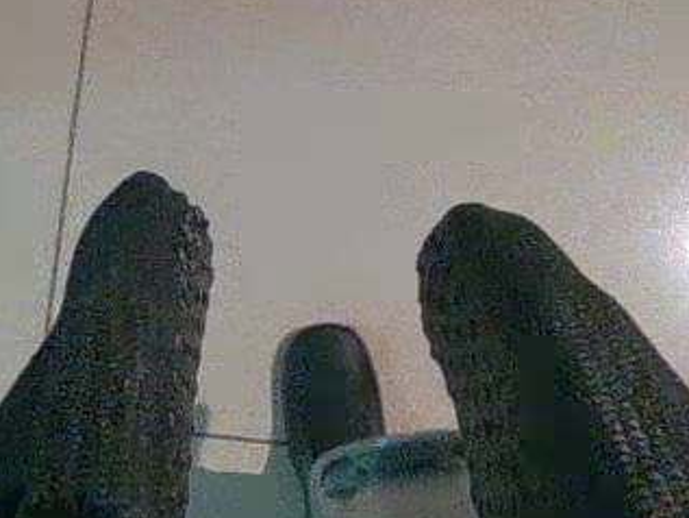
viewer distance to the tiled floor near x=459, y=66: 66.0 cm
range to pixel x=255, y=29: 64.8 cm
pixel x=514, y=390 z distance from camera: 7.9 cm
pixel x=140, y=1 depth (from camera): 64.3 cm
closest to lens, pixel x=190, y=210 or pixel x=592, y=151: Pixel x=190, y=210
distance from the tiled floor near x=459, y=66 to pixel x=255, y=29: 15.6 cm
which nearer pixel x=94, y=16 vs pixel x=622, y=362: Pixel x=622, y=362
